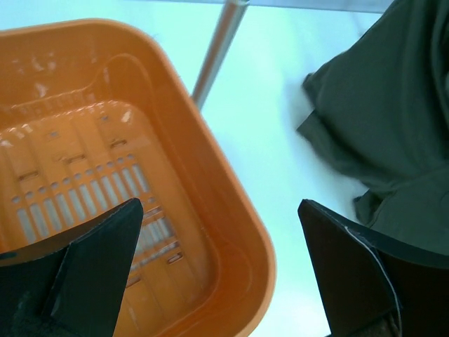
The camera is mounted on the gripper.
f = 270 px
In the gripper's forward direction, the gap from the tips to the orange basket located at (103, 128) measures 24.6 centimeters.
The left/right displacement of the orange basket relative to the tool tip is 19.2 centimeters left.
